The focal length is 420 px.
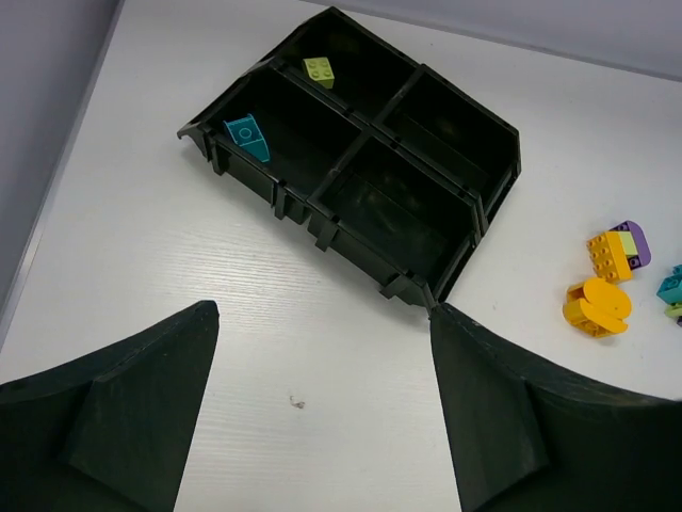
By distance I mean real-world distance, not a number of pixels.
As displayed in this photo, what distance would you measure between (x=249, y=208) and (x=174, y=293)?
0.416 ft

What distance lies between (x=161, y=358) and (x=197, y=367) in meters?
0.028

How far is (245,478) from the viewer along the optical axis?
38.8 centimetres

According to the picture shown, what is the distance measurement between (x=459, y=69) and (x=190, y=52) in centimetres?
38.2

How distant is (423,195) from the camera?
0.468 m

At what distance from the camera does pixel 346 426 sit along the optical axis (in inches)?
16.48

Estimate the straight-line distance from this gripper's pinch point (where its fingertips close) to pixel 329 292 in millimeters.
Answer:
314

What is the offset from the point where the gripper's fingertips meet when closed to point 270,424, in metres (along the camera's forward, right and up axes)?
(0.258, -0.060, -0.141)

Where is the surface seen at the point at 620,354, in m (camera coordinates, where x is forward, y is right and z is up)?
(0.496, 0.342, -0.111)

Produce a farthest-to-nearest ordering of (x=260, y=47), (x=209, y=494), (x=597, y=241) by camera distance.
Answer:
(x=260, y=47), (x=597, y=241), (x=209, y=494)

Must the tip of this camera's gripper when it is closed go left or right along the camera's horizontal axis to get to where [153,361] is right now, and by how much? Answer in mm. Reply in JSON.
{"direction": "left", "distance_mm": 38}

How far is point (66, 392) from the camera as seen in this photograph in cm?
7.0

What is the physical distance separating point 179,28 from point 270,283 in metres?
0.379

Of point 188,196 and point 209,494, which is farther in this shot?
point 188,196

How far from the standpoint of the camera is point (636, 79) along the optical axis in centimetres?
67.2

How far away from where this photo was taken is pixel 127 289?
429 mm

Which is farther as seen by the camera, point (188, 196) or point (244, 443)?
point (188, 196)

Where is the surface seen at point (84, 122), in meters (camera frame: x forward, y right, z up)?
(0.486, -0.297, 0.165)

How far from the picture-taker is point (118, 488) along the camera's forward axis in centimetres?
8.4

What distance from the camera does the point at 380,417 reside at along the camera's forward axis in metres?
0.427

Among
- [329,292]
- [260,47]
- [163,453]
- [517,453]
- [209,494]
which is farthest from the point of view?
[260,47]

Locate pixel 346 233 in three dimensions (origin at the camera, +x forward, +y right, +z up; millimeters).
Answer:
(401, 10, 28)

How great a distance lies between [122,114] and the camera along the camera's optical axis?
49.7 centimetres

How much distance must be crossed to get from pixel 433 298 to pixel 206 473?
275 mm

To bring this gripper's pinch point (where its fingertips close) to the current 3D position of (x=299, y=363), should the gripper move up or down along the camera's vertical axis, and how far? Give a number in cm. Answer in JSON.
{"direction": "down", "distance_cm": 8.7}
